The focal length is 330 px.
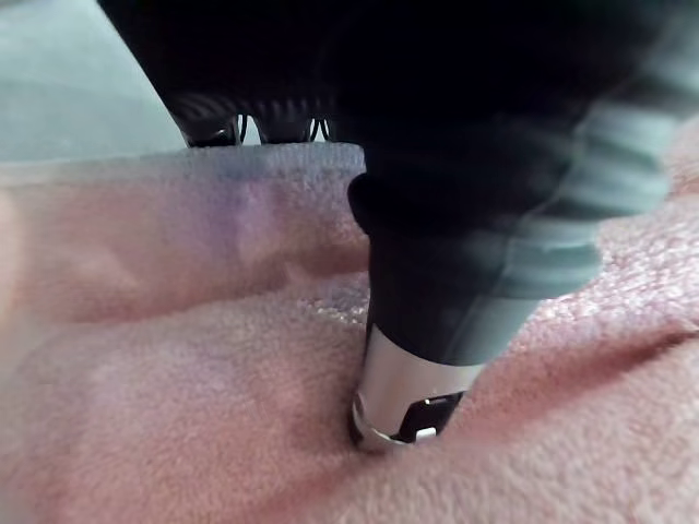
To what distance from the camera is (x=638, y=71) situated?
41 mm

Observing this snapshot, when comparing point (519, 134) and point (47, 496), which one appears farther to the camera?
point (47, 496)

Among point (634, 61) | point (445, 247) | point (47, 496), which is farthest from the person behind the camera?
point (47, 496)

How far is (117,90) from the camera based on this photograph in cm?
14.8

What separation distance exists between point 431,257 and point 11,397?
12.1cm

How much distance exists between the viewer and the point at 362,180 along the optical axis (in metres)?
0.071

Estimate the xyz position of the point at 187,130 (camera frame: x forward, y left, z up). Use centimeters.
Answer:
(10.0, 5.2, 4.3)

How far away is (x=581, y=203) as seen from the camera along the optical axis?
5.3 centimetres

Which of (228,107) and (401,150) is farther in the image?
(228,107)

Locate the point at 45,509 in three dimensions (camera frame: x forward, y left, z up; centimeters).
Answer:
(8.2, 8.1, -6.2)

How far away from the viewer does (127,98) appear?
0.484ft

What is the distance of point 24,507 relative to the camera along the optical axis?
82 mm

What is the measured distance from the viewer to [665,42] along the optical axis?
0.127 feet

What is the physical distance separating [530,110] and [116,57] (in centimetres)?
18.8

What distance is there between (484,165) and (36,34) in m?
0.214

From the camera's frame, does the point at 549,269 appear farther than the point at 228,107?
No

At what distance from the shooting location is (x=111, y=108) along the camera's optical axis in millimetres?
146

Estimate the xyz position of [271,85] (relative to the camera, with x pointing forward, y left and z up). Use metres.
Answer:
(0.074, 0.019, 0.042)

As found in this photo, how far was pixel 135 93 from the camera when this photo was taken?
148mm

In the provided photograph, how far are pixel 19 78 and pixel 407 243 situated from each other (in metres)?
0.191

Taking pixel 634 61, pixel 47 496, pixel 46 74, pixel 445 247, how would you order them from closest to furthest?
1. pixel 634 61
2. pixel 445 247
3. pixel 47 496
4. pixel 46 74

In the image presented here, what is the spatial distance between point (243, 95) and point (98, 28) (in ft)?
0.465
